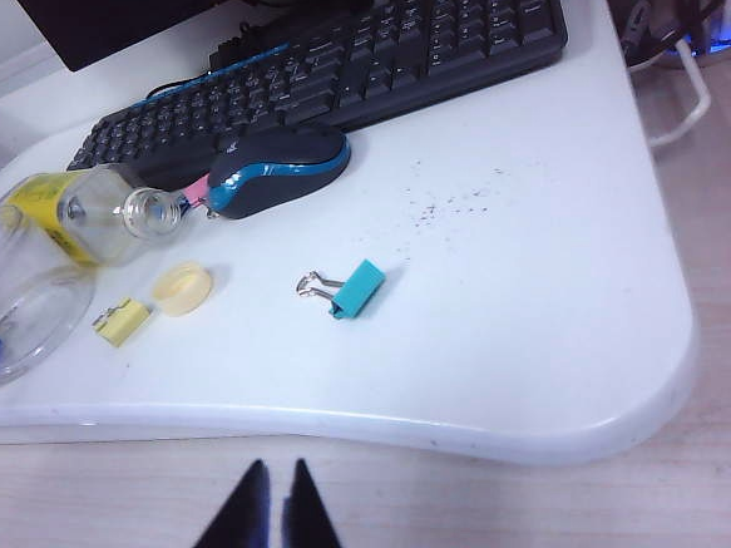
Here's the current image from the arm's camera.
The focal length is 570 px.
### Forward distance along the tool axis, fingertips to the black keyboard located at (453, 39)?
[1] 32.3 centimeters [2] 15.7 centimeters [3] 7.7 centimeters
[1] 32.3 centimeters

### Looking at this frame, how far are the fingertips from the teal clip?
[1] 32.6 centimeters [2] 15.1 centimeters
[2] 15.1 centimeters

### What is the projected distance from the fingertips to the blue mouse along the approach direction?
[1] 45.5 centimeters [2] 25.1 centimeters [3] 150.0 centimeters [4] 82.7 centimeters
[2] 25.1 centimeters

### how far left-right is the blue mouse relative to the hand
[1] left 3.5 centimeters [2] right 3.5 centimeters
[1] left 3.5 centimeters

